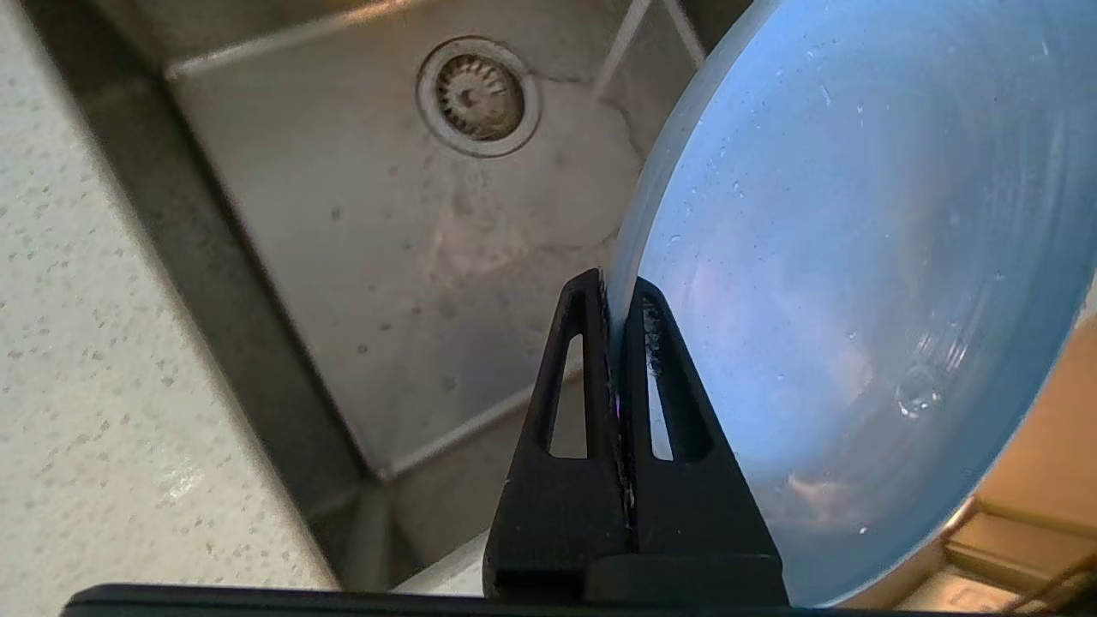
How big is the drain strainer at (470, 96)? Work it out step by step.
Actual span ≈ 11.5 cm
Edges: (417, 96), (537, 96)
Span in pixels = 537 - 417 = 120 px
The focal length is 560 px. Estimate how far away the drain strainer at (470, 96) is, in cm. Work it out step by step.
Distance = focal length × actual span / span in pixels = 560 × 11.5 / 120 = 53.7 cm
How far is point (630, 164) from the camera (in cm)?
56.9
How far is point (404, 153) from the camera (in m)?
0.504
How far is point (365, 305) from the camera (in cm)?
48.2
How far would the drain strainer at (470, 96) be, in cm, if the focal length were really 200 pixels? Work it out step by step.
Distance = focal length × actual span / span in pixels = 200 × 11.5 / 120 = 19.2 cm
